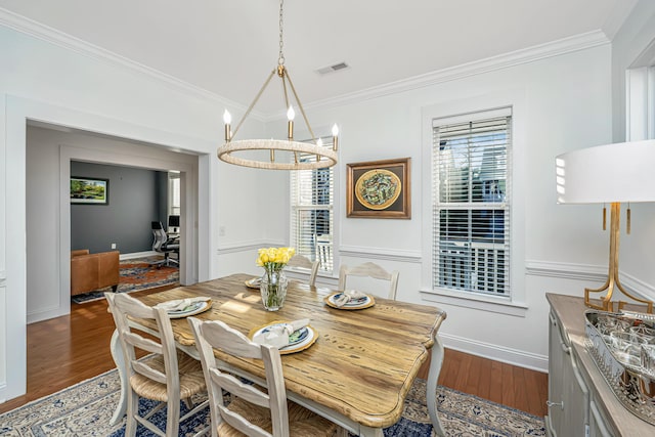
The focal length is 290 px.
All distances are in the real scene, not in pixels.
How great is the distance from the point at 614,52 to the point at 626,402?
8.36 ft

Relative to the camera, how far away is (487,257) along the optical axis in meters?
2.69

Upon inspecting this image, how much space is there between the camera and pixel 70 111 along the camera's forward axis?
7.61ft

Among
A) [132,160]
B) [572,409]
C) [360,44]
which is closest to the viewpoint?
[572,409]

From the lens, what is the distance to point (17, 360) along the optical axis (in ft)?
6.89

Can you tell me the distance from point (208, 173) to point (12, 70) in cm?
170

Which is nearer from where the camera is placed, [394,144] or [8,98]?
[8,98]

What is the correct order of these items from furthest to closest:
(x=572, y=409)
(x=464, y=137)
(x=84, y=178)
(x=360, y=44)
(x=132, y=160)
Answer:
(x=84, y=178) → (x=132, y=160) → (x=464, y=137) → (x=360, y=44) → (x=572, y=409)

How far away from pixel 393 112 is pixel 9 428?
3862 mm

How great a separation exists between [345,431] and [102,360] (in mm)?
2527

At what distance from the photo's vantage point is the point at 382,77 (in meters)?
2.93

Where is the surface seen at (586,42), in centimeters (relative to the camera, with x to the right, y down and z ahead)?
(199, -135, 223)

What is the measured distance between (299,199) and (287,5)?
230cm

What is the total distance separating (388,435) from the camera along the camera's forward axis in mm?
1764

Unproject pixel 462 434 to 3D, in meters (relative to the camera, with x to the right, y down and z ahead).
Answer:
(0.83, 1.32, 1.78)

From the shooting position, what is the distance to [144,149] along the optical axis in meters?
4.63

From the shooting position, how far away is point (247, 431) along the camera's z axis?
113 centimetres

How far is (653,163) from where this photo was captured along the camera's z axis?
3.40ft

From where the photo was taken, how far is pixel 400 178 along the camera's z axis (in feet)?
9.91

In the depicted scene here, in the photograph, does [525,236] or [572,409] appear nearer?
[572,409]

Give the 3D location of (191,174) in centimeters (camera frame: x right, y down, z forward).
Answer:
(-242, -78, 517)

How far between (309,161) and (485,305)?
2.61 m
